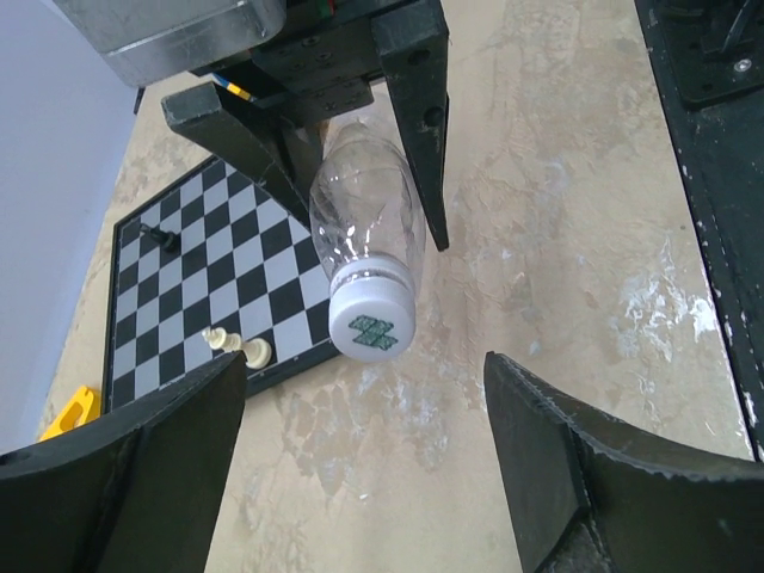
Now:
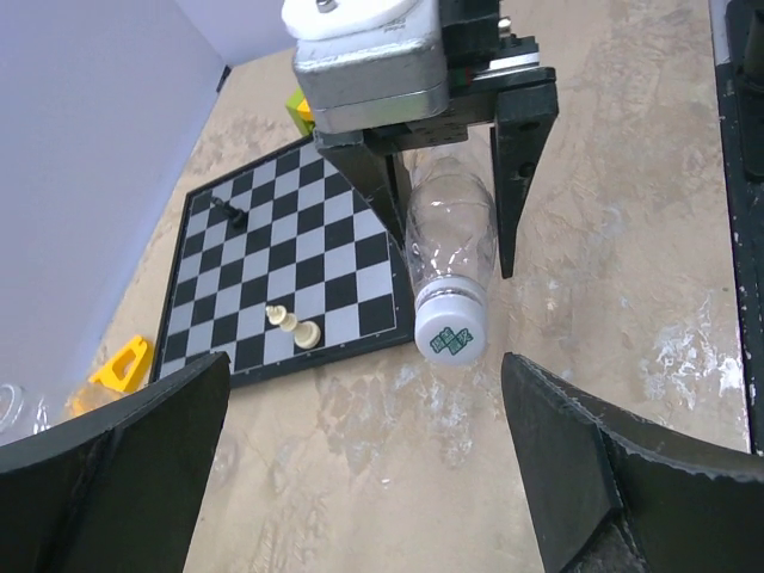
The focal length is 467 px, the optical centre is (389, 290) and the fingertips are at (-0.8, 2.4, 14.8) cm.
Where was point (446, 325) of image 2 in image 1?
[360, 314]
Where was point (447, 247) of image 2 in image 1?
[359, 223]
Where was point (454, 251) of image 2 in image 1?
[367, 226]
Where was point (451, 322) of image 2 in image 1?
[367, 310]
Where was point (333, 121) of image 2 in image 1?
[140, 68]
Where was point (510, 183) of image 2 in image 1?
[418, 136]
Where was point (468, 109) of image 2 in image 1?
[348, 52]
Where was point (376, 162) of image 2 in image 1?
[255, 136]
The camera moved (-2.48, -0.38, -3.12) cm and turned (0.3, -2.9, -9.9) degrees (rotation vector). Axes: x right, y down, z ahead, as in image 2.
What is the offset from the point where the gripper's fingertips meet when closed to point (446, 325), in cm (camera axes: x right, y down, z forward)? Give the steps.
Match in image 1: (360, 314)
Lens distortion: small
Without the rotation = (360, 314) rotated by (-0.3, 2.9, 9.9) degrees = (380, 313)
Parallax in x = 380 − 446 = -66 px
Pixels from centre = 380 − 389 = -9 px
Depth = (focal length × move right − pixels from centre × move ahead) / parallax = (467 × (-2.48) − (-9) × (-3.12)) / (-66) = (-1158.16 − 28.08) / (-66) = -1186.24 / (-66) = 18.0 cm
Right of the camera = (x − centre x) × depth / focal length = (446 − 389) × 18.0 / 467 = 2.2 cm
Down from the camera = (y − centre y) × depth / focal length = (325 − 290) × 18.0 / 467 = 1.3 cm
From the fingertips = (right, down, depth) − fingertips = (2.2, 1.3, 18.0) − (-0.8, 2.4, 14.8) = (3.0, -1.1, 3.2) cm
Would the fingertips close on that exact spot? no
